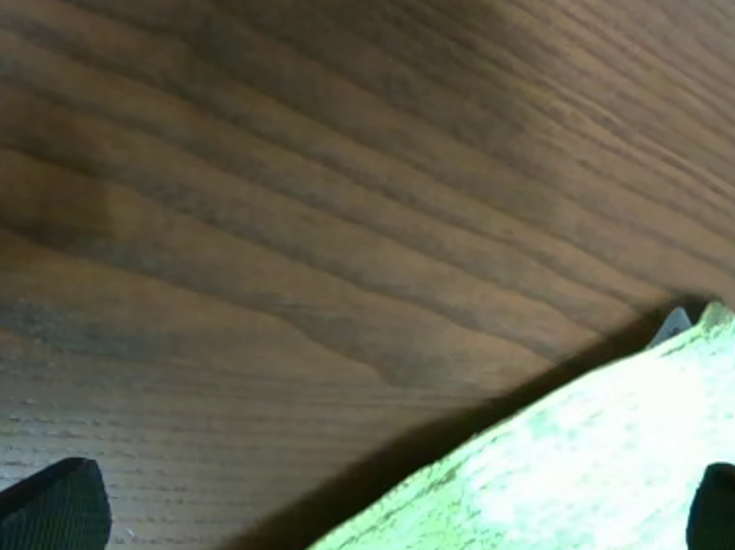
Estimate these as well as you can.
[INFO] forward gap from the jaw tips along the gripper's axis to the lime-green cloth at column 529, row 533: 80 millimeters
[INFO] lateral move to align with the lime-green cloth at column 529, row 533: 46 millimeters right
